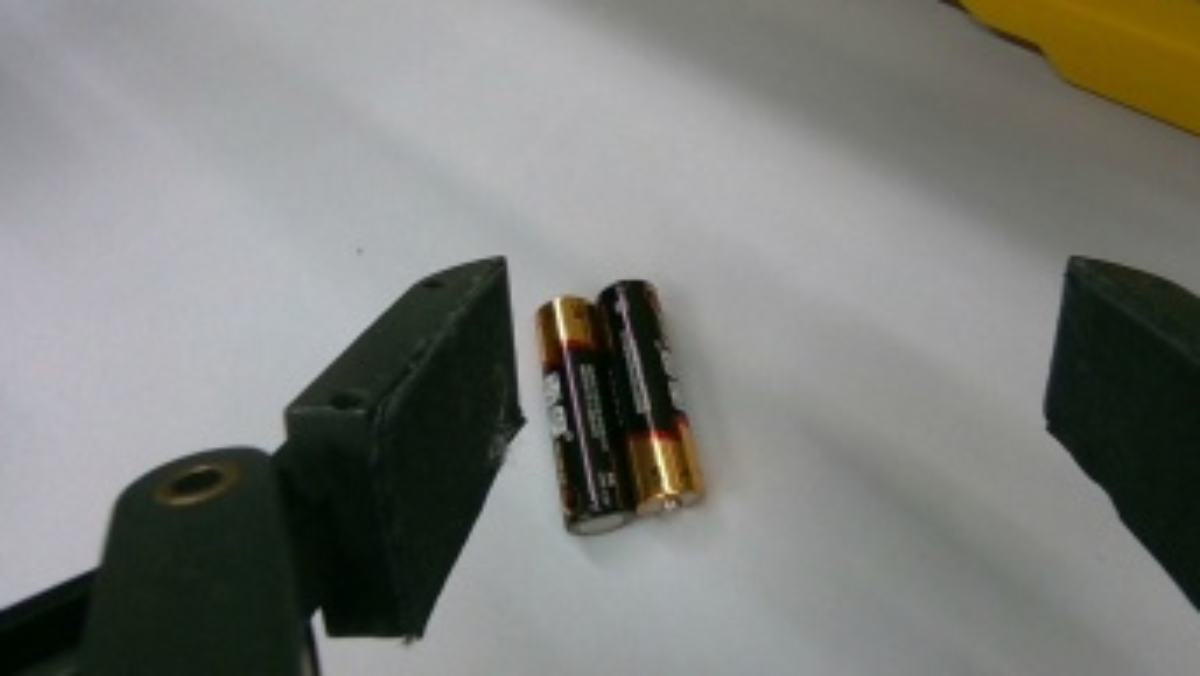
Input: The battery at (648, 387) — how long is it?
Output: 4.9 cm
